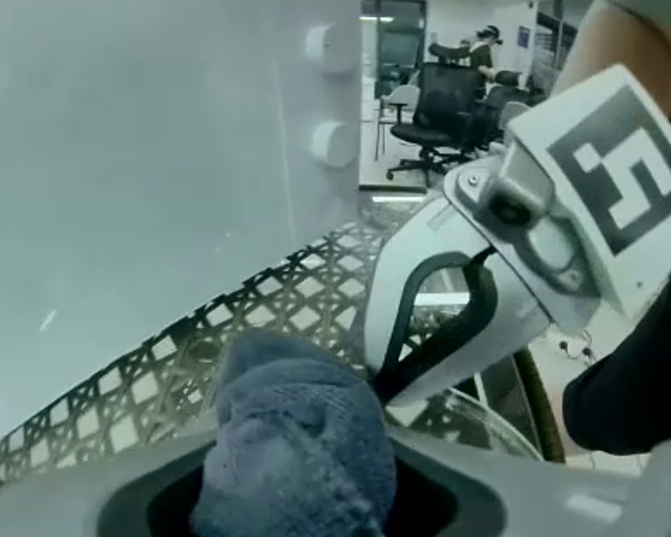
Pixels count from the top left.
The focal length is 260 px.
For the surface at (516, 273) and the surface at (352, 247), which is farther from the camera?
The surface at (352, 247).
how far apart the surface at (337, 142) and the surface at (528, 328)
About 0.192 metres.
Depth order question: does the surface at (221, 204) come after the surface at (509, 251) going away from the camera? Yes or no?
Yes.
